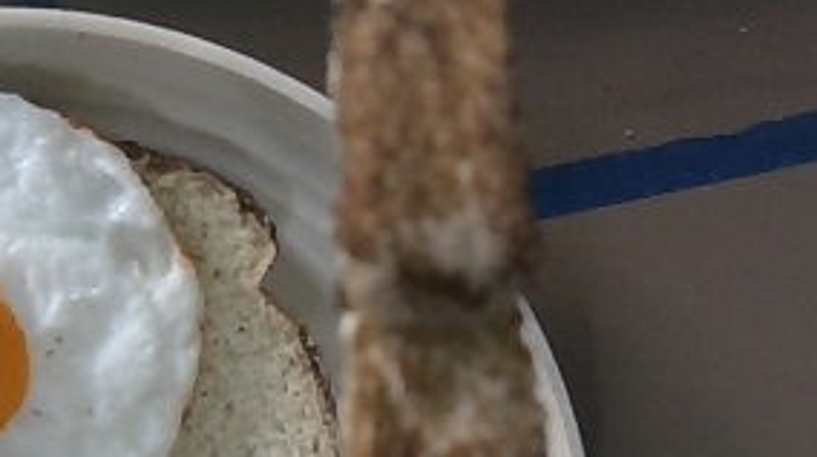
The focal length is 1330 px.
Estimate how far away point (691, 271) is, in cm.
26.3
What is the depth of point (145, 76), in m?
0.219
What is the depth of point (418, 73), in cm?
10.2
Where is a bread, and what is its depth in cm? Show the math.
Location: (435, 225)
Edge pixels: (344, 439), (543, 434)
Apparent size = sqrt((543 - 344)^2 + (439 - 434)^2) = 199 px
Actual size: about 1.5 cm
Depth = focal length * actual size / apparent size = 1330 * 1.5 / 199 = 10.0 cm
